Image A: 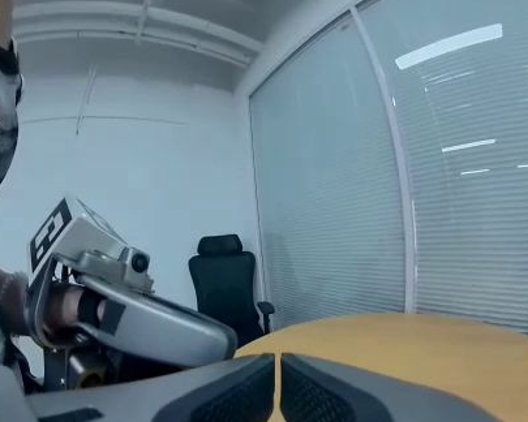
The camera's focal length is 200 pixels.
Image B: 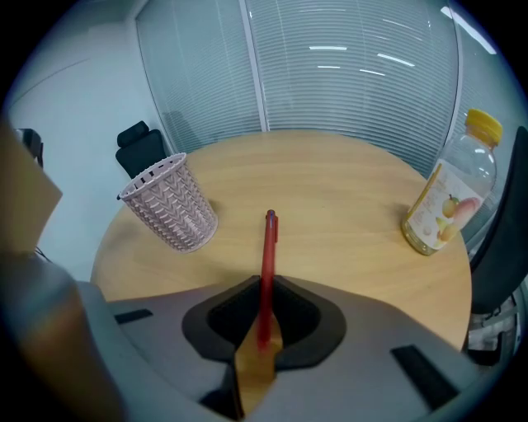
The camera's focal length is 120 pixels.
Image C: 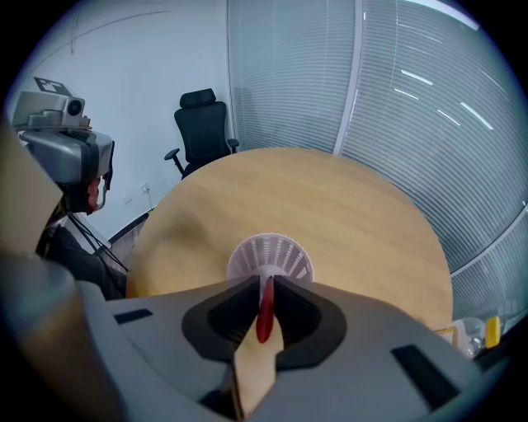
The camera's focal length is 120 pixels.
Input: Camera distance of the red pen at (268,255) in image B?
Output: 0.13 m.
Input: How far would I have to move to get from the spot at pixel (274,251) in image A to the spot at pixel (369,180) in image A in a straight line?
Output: 0.81 m.
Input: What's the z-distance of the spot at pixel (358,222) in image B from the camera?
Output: 0.14 m.
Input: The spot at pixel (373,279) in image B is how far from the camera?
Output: 0.09 m.
